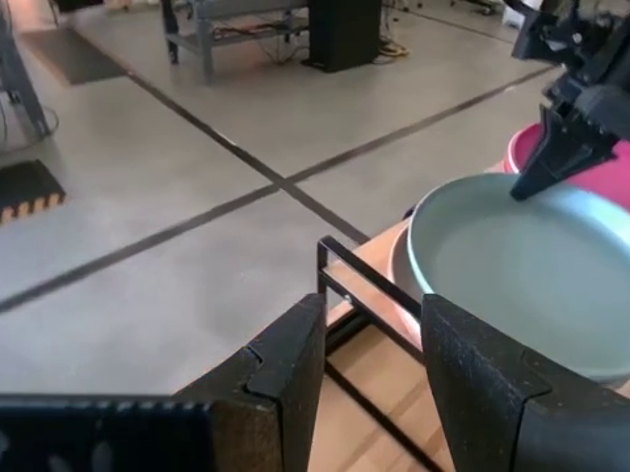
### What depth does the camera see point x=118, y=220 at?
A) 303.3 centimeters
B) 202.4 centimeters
B) 202.4 centimeters

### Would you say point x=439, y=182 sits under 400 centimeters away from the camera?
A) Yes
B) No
A) Yes

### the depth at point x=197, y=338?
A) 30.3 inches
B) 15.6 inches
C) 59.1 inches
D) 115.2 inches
C) 59.1 inches

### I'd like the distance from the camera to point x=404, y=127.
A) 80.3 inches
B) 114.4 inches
B) 114.4 inches

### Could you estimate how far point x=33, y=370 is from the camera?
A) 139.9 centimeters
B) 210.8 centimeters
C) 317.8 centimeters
A) 139.9 centimeters

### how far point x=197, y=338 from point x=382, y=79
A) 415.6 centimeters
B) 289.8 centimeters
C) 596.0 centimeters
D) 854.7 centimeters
B) 289.8 centimeters

